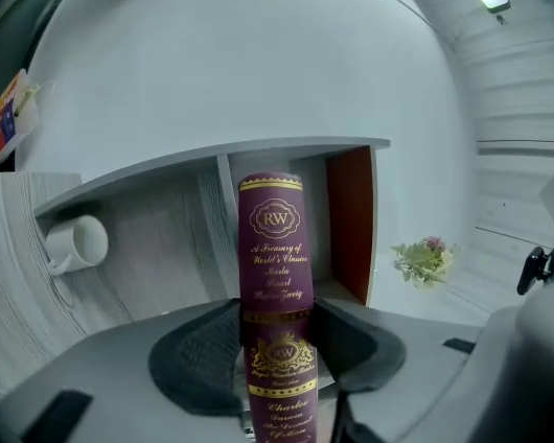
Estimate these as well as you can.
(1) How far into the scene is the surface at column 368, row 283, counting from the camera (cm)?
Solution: approx. 25.9 cm
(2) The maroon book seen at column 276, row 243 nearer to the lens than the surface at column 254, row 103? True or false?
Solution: true
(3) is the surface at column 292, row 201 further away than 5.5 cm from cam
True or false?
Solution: true
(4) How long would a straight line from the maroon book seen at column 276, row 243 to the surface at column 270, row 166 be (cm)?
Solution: approx. 23.8 cm
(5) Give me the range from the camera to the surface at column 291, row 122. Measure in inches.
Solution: approx. 11.8 in
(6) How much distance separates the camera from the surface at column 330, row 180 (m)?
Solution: approx. 0.321 m
